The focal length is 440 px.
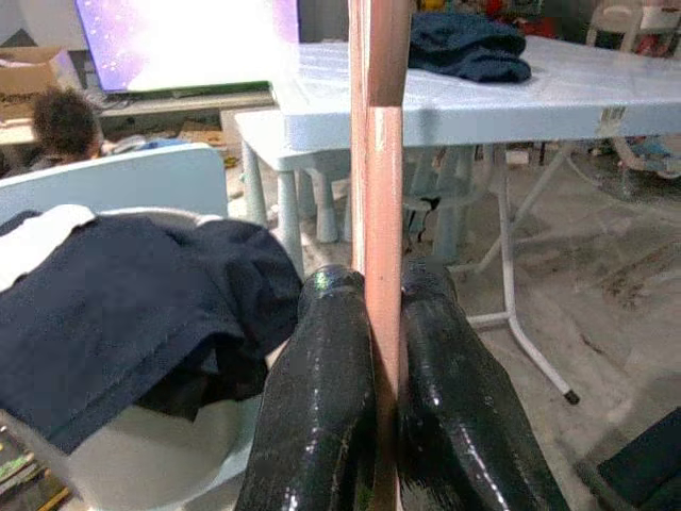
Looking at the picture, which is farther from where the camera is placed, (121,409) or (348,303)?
(121,409)

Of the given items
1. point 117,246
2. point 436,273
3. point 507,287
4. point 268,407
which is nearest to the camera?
point 268,407

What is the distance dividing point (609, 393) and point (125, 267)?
3.652ft

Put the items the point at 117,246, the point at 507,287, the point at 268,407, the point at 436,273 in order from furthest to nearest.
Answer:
the point at 507,287 > the point at 117,246 > the point at 436,273 > the point at 268,407

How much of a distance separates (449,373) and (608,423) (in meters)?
1.150

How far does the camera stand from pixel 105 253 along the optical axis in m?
0.417

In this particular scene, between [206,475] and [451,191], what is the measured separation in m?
0.815

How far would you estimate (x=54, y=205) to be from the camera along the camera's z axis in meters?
0.617

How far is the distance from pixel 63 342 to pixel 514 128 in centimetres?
50.0

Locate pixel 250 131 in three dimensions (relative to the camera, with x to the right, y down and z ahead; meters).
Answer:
(-0.290, -0.381, 1.340)

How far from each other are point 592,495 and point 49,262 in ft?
3.318

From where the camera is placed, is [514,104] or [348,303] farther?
[514,104]

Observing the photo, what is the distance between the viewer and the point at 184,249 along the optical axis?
0.462 meters

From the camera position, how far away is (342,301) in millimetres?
74

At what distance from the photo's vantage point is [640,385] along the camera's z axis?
41.89 inches

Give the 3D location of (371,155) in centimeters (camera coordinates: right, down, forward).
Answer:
(0.5, -1.8, 7.7)

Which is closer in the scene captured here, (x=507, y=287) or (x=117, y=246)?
(x=117, y=246)

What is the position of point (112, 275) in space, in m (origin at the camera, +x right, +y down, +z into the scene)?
(-0.214, 0.020, 0.398)

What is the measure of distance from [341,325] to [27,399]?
0.366 metres

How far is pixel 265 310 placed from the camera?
46.7cm

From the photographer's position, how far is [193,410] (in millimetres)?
411

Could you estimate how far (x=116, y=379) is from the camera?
0.344 meters

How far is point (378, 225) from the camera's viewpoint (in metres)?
0.075
